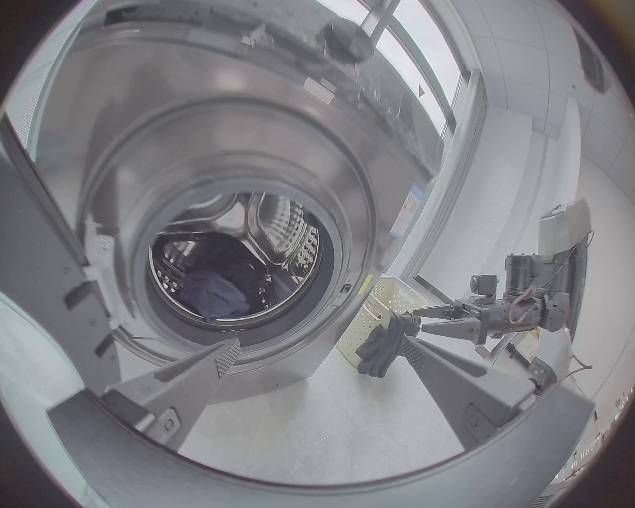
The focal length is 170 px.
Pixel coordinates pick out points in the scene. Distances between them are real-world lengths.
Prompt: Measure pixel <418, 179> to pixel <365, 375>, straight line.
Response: 0.79 m

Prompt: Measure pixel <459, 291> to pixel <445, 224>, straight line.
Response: 0.89 m

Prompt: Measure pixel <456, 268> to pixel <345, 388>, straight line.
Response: 2.12 m

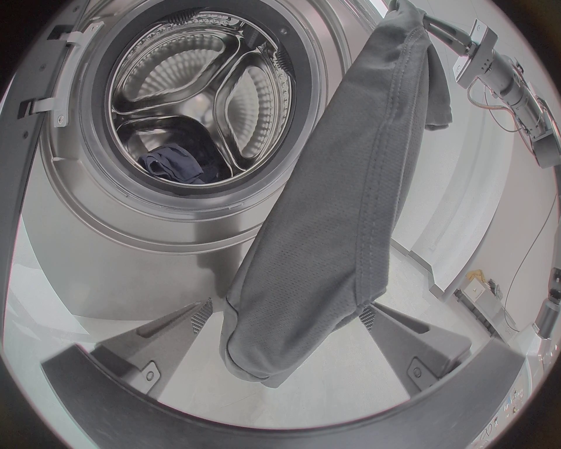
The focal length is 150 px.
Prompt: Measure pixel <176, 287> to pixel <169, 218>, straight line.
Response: 0.15 m

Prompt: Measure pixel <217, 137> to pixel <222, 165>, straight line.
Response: 0.09 m

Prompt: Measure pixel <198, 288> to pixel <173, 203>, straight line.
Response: 0.18 m

